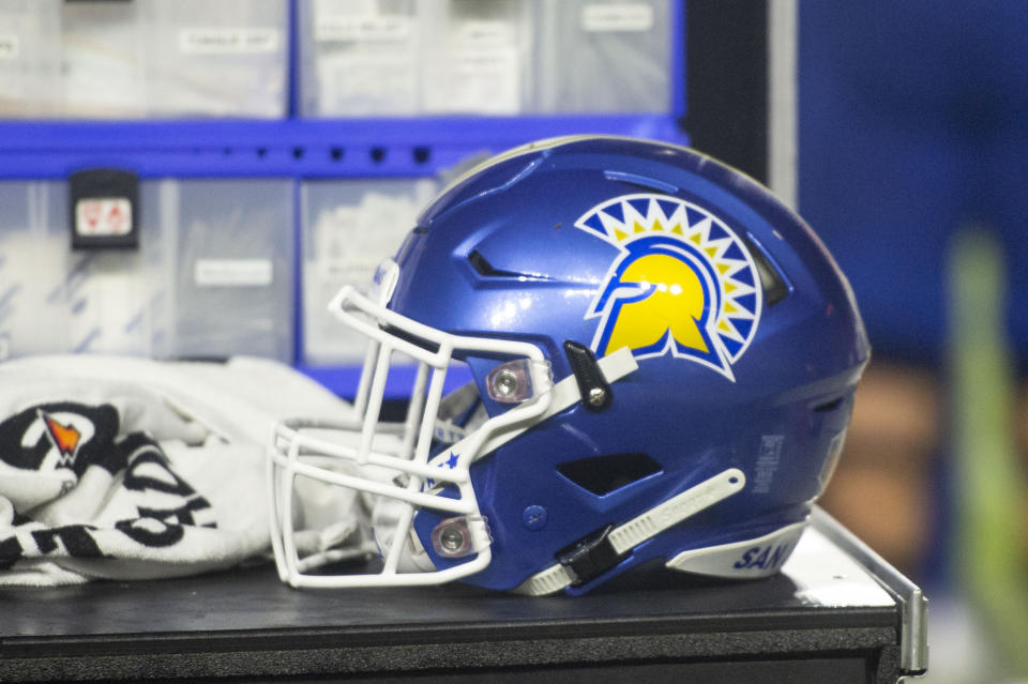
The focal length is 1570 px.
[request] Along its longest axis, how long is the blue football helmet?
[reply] about 34.3 cm
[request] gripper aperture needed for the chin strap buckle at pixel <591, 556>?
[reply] about 2.2 cm
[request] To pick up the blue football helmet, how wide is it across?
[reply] about 24.2 cm
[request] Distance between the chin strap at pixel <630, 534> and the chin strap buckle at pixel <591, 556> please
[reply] about 2.5 cm
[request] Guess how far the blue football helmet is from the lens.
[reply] about 85.9 cm
